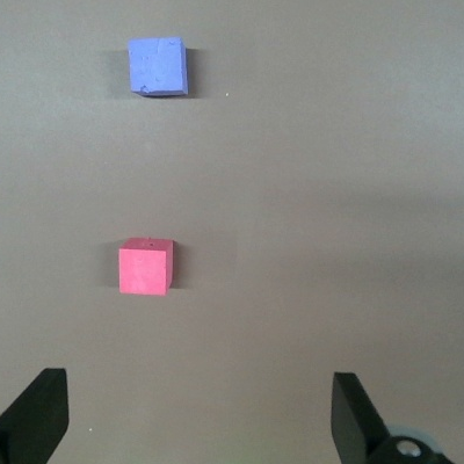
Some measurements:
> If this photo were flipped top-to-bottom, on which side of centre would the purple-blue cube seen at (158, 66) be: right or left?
left
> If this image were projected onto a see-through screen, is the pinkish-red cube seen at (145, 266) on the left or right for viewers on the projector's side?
left
